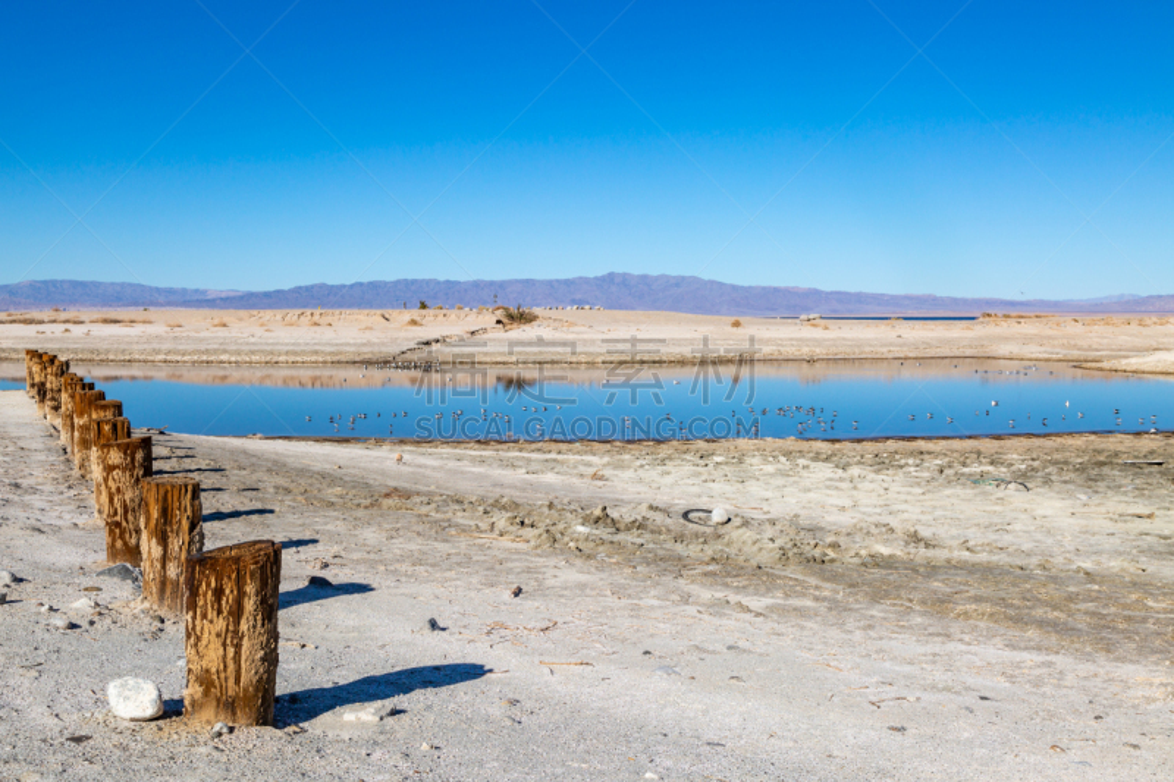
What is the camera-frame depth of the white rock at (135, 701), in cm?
403.1
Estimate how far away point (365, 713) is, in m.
4.43
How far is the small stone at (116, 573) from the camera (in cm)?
642.2
